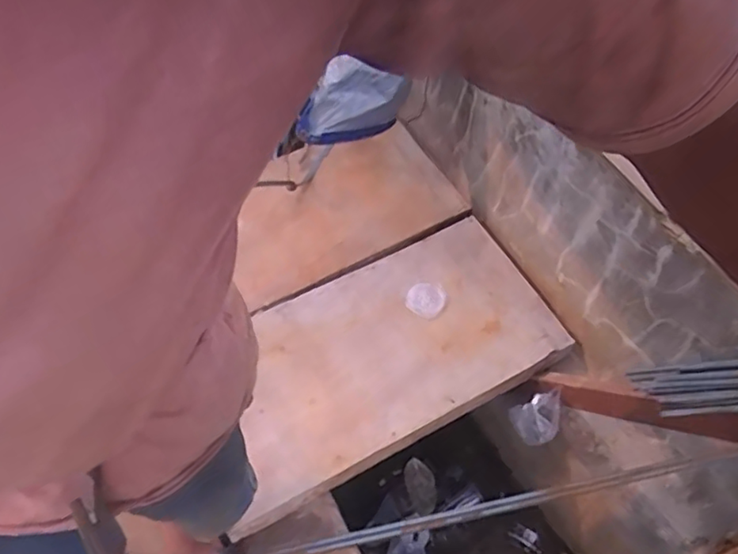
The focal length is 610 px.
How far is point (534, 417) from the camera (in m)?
1.23
